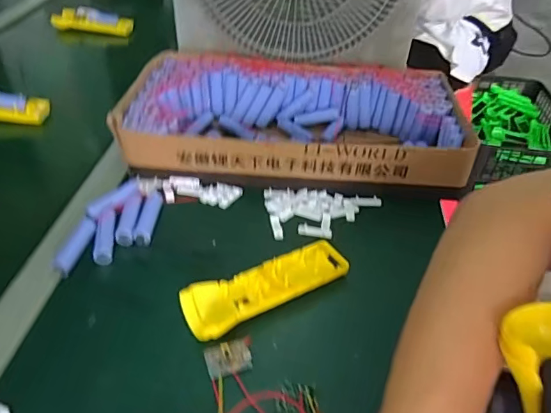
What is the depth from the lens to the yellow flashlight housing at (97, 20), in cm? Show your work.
Edge pixels: (50, 16), (134, 25)
True size across the line of sight ~ 17.7 cm
Apparent size = sqrt((134 - 50)**2 + (25 - 16)**2) = 84 px
Focal length ~ 470 px
Distance from the camera = focal length * true size / apparent size = 470 * 17.7 / 84 = 99.0 cm
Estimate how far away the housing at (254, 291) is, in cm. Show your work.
Edge pixels: (186, 322), (336, 248)
True size across the line of sight ~ 16.2 cm
Apparent size = sqrt((336 - 186)**2 + (322 - 248)**2) = 167 px
Distance from the camera = focal length * true size / apparent size = 470 * 16.2 / 167 = 45.6 cm
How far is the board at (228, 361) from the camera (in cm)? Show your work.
Edge pixels: (206, 365), (250, 352)
True size across the line of sight ~ 4.0 cm
Apparent size = sqrt((250 - 206)**2 + (365 - 352)**2) = 46 px
Distance from the camera = focal length * true size / apparent size = 470 * 4.0 / 46 = 40.9 cm
